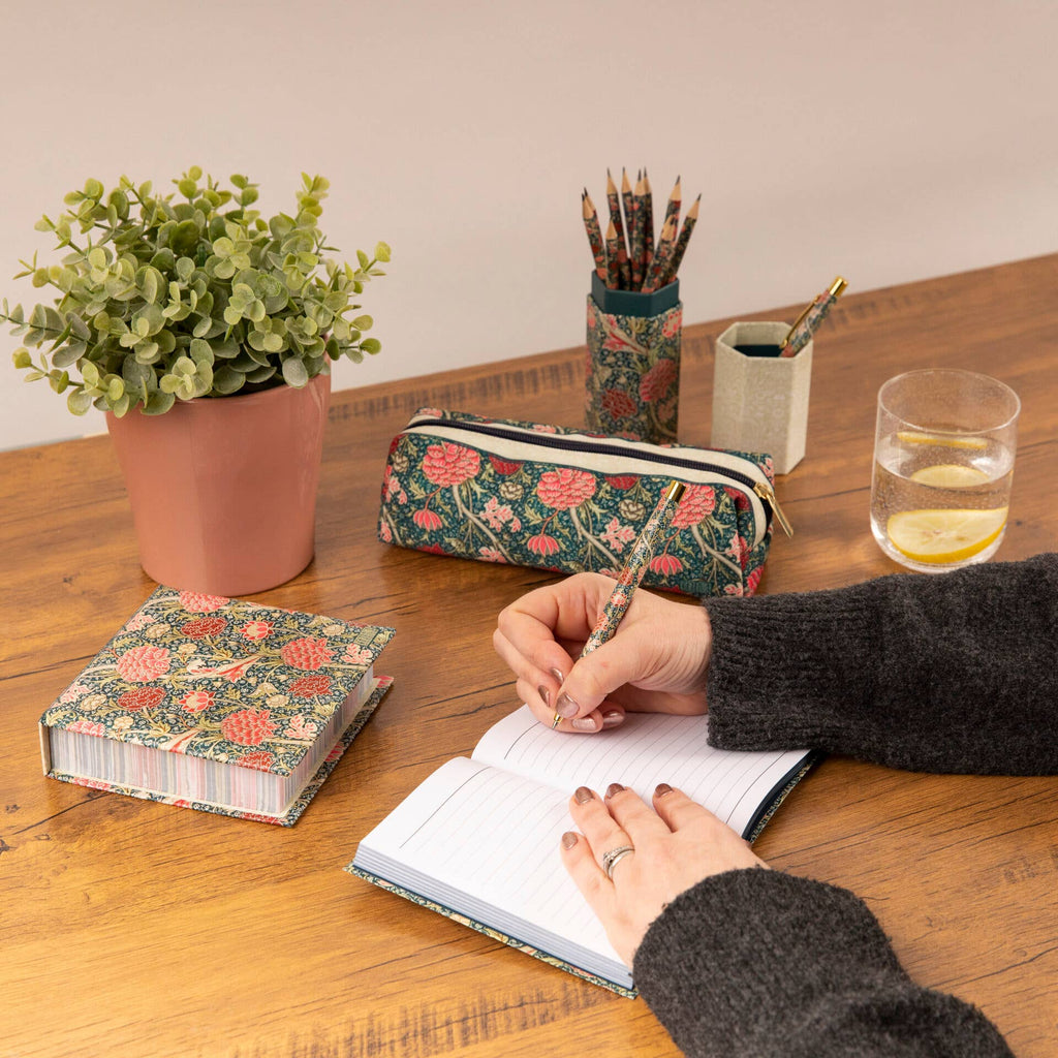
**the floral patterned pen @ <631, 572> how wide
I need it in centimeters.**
1.0 centimeters

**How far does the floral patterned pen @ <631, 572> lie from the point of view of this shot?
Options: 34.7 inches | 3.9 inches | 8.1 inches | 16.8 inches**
34.7 inches

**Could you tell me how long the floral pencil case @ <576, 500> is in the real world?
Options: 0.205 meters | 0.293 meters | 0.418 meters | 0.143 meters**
0.205 meters

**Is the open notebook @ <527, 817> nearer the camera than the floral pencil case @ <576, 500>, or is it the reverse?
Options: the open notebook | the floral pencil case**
the open notebook

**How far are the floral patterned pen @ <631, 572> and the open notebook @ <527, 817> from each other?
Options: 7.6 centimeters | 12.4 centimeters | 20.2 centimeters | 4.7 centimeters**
12.4 centimeters

